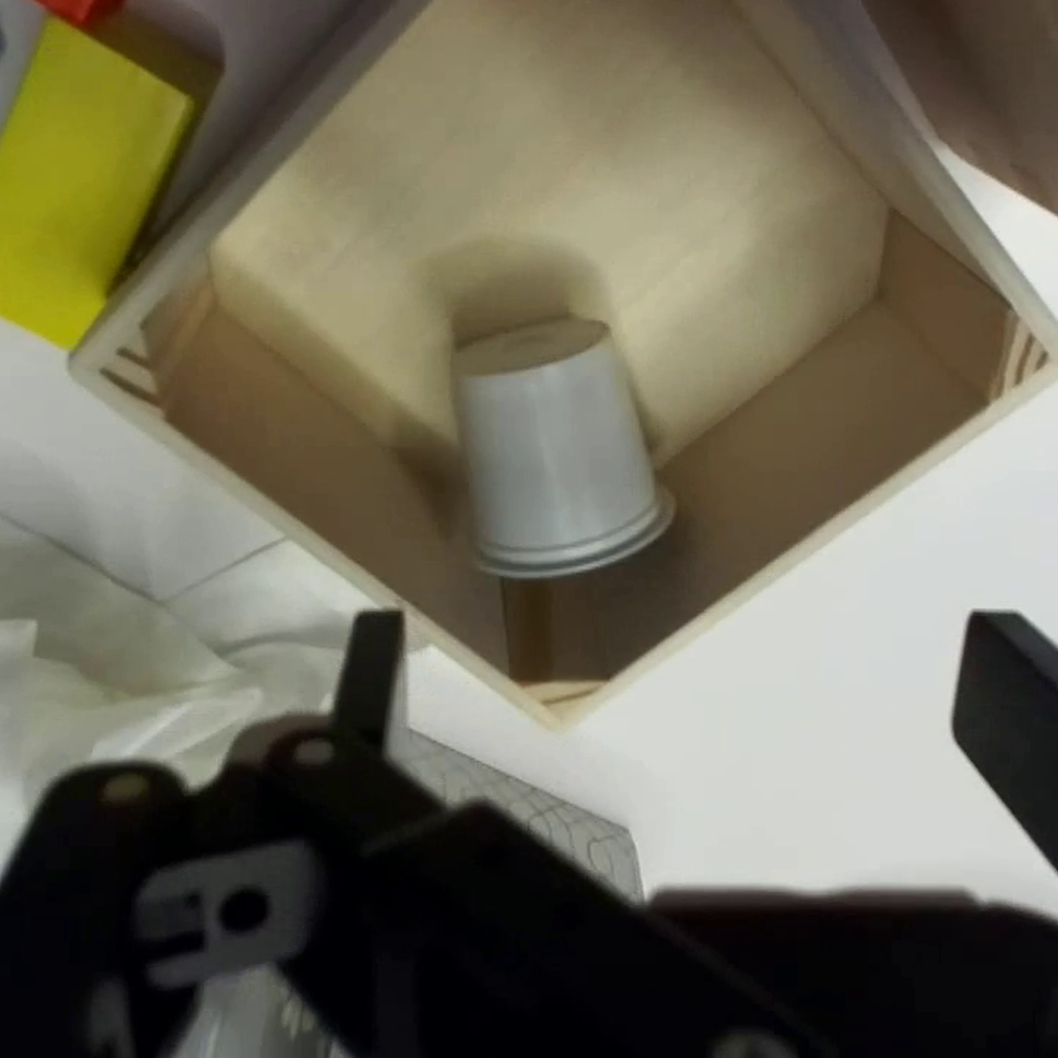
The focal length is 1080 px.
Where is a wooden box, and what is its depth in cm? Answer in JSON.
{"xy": [635, 163], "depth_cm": 23.1}
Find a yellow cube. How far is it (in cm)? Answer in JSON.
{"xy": [112, 93], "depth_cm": 19.1}
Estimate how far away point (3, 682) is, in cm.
22.8
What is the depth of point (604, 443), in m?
0.233
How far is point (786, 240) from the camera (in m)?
0.243
